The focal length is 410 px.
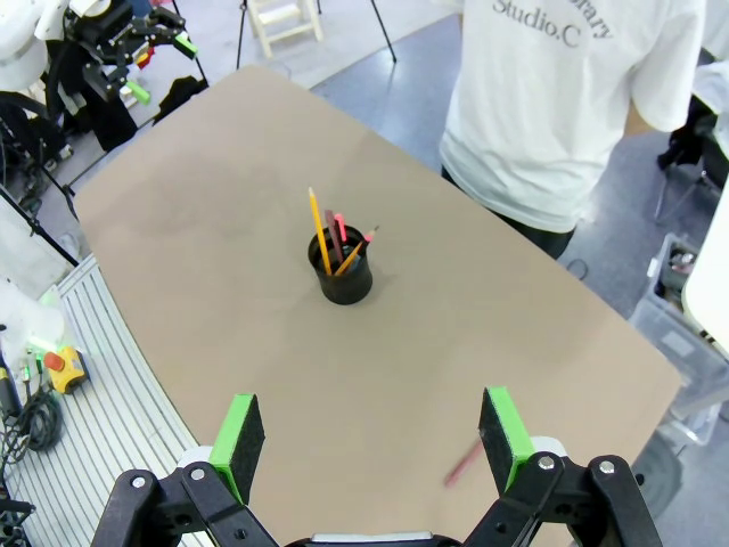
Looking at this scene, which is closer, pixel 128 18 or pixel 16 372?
pixel 128 18

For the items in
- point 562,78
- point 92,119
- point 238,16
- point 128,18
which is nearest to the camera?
point 128,18

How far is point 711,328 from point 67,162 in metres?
3.434

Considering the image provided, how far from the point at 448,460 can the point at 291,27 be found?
10.352 feet

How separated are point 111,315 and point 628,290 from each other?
189.4 cm

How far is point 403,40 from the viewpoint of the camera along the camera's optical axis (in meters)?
2.552

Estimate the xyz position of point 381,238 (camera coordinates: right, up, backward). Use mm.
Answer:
(26, 74, -684)

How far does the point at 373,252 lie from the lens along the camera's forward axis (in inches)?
26.52

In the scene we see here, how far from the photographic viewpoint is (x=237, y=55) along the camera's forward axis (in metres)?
2.391

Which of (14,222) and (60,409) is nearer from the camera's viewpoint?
(60,409)

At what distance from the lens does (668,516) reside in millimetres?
1112

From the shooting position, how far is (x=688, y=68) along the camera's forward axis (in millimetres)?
390

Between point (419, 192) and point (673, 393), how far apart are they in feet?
1.824

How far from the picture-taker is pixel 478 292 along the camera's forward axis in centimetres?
62.2

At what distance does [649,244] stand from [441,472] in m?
1.758

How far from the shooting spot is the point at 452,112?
2.548 feet

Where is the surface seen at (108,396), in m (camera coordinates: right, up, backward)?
(-0.547, -0.240, -0.743)

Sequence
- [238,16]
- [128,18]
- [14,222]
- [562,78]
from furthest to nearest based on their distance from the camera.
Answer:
[238,16] → [14,222] → [562,78] → [128,18]

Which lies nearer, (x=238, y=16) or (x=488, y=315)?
(x=488, y=315)

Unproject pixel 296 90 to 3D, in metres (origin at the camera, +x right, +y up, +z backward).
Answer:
(-0.161, 0.454, -0.896)

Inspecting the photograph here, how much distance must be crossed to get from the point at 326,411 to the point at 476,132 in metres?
0.548

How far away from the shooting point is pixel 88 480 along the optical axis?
2.163ft

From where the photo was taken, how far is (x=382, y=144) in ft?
2.567
